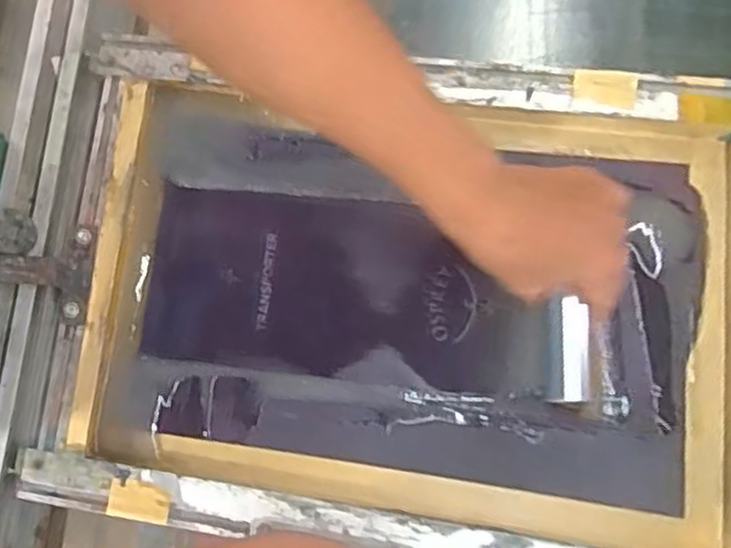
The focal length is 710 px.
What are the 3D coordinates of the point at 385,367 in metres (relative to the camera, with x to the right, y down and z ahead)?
(0.010, 0.073, 0.581)

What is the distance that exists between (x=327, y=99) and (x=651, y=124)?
1.136 ft

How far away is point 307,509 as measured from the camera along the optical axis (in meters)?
0.536

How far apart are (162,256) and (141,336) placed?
0.070m

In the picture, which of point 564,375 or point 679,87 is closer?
point 564,375

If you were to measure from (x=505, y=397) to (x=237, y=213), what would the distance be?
256 millimetres

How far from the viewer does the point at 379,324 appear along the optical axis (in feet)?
1.930

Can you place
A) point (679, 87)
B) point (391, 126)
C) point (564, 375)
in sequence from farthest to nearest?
point (679, 87) → point (564, 375) → point (391, 126)

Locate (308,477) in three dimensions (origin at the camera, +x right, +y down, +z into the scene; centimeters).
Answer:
(-4.9, 15.8, 56.1)

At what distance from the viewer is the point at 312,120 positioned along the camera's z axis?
385 mm

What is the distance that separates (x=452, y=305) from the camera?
59.5 centimetres

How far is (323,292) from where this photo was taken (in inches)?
23.33

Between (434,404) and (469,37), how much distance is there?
31.2 cm

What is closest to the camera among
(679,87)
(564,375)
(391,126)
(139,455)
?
(391,126)

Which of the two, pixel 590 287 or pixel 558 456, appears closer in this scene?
pixel 590 287

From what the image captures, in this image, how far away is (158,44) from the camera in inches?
23.18

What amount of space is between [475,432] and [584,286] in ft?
0.498

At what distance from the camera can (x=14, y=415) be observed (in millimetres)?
540

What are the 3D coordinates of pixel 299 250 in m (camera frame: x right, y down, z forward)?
(-0.059, -0.019, 0.597)

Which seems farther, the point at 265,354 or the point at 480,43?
the point at 480,43

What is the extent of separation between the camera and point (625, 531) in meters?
0.570

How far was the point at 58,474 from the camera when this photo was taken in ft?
1.704

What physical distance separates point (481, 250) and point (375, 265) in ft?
0.465
